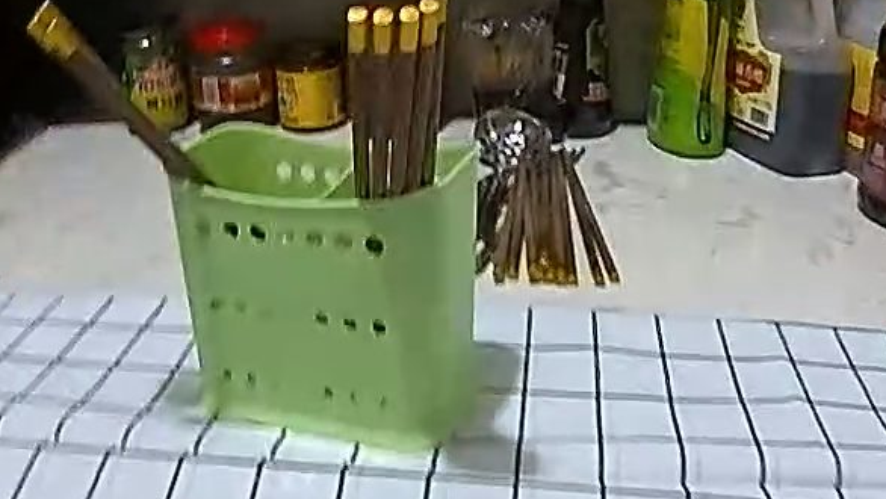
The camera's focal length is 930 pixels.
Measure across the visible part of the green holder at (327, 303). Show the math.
Real size: about 15.3 cm
Opposite edges: (321, 433), (325, 144)
Size in the image = sqrt((325 - 321)^2 + (433 - 144)^2) = 289 px
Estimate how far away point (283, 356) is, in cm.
45.4
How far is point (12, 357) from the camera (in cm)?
54.8
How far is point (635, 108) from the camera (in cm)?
89.1
